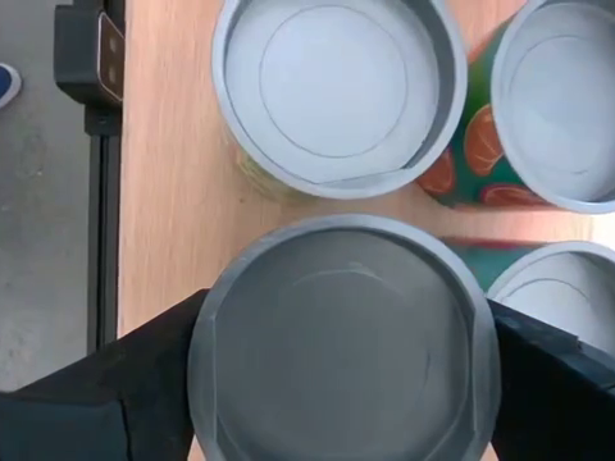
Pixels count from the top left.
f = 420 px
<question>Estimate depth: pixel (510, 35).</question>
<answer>Roughly 109 mm.</answer>
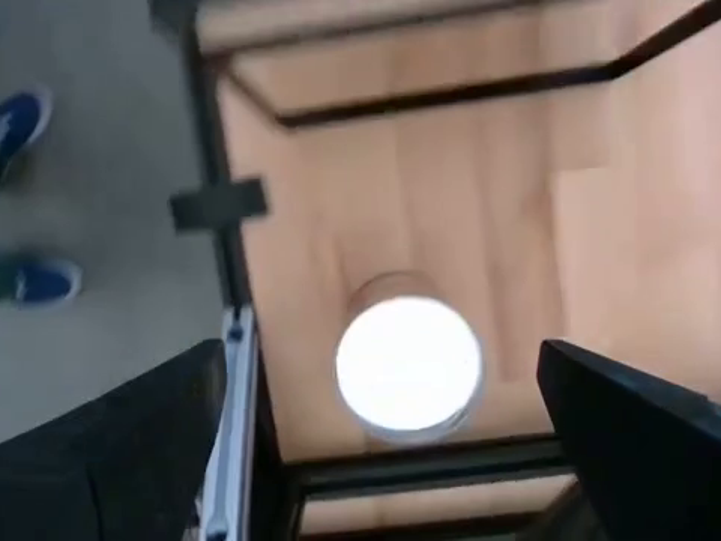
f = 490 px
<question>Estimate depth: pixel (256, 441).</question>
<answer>Roughly 291 mm.</answer>
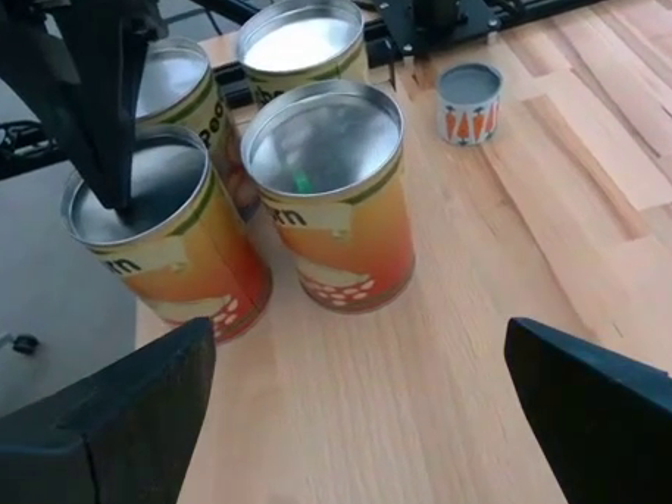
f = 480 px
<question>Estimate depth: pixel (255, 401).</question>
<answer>Roughly 239 mm.</answer>
